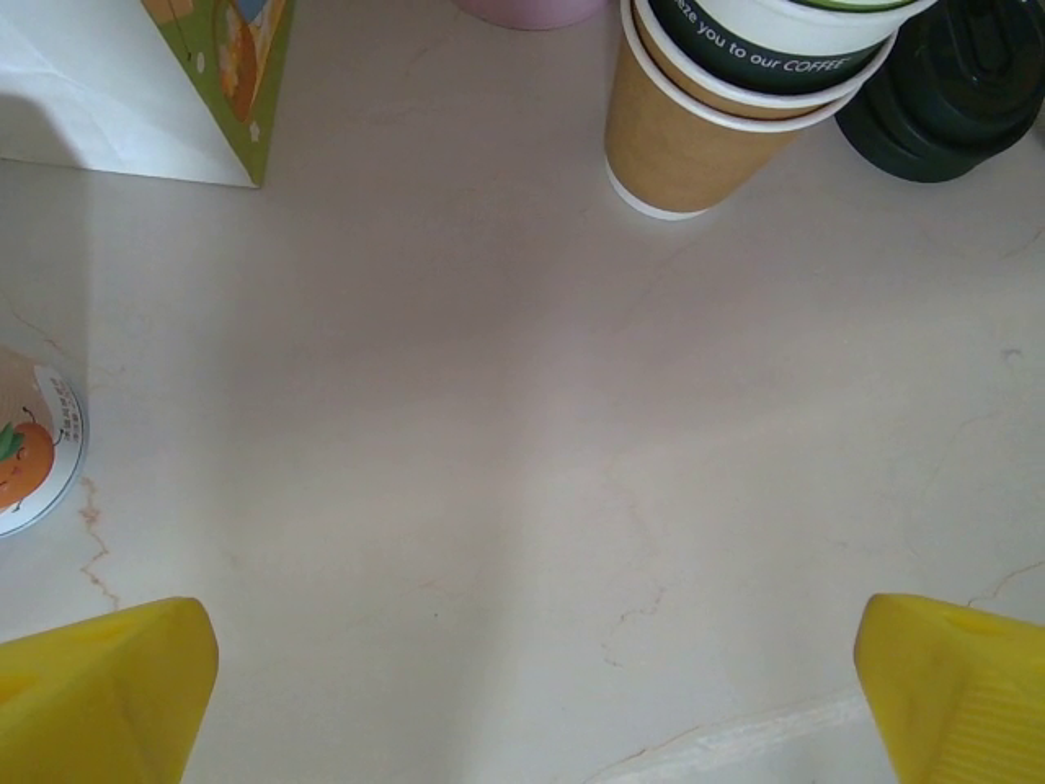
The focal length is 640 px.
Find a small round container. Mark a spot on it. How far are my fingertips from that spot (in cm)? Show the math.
Where the fingertips would meet: at (534, 630), depth: about 9.4 cm
Small round container: at (41, 412), depth: about 22.5 cm
Forward = object depth - fingertip depth = 22.5 - 9.4 = 13.1 cm
Right of the fingertips: about -17.2 cm
Down from the fingertips: about -2.7 cm
Distance = sqrt(forward^2 + right^2 + down^2) = sqrt(13.1^2 + (-17.2)^2 + (-2.7)^2) = 21.8 cm
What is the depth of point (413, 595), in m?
0.25
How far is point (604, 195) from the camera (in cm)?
29.5
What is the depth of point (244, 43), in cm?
24.9
